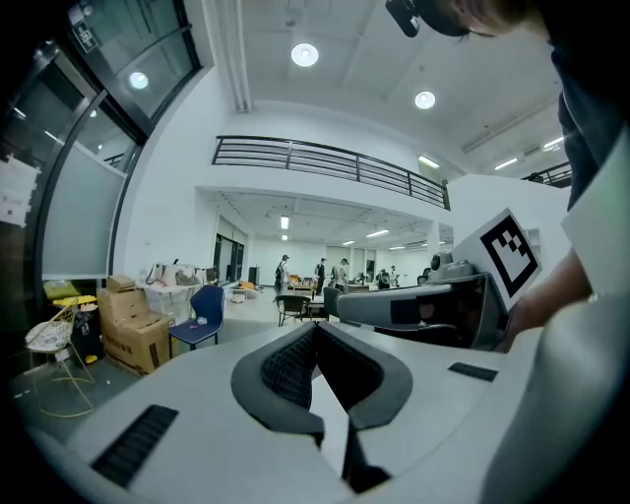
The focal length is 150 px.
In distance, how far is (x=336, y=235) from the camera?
5597 mm

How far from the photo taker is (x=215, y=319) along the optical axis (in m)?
1.27

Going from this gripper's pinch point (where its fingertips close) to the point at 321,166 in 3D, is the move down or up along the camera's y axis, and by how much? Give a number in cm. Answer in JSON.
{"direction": "up", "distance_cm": 179.9}

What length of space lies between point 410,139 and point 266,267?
22.850 feet

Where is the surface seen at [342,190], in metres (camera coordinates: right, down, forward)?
(0.549, -1.135, 2.810)

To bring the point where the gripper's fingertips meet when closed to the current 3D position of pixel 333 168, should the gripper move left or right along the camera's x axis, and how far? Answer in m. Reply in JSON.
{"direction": "right", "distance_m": 0.405}

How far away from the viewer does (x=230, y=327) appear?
216.2 cm

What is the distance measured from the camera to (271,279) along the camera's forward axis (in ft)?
19.62

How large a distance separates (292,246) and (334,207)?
122.47 inches

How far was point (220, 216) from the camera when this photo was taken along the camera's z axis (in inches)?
154.31

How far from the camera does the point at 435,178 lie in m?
4.26

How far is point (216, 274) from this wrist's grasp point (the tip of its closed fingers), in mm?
2577

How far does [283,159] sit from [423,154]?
467.5 centimetres

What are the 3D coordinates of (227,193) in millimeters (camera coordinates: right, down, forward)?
(-2110, -1324, 3210)

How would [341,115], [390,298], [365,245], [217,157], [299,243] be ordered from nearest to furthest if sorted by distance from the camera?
[390,298] → [217,157] → [341,115] → [365,245] → [299,243]

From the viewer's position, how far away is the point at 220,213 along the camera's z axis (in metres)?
3.70

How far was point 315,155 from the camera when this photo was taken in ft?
9.79

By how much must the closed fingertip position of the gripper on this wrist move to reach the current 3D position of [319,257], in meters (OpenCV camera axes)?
(0.209, 0.373, 6.269)

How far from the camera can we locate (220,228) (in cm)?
412.3

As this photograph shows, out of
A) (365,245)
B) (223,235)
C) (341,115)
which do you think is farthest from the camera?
(365,245)

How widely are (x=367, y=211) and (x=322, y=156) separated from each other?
5.939 feet

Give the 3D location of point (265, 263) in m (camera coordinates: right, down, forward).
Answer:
(-2.040, 0.656, 5.972)

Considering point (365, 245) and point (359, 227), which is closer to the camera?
point (359, 227)

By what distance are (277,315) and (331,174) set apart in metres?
3.46

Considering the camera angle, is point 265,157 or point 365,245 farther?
point 365,245

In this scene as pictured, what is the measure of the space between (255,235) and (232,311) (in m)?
3.45

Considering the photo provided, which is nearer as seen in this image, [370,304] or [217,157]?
[370,304]
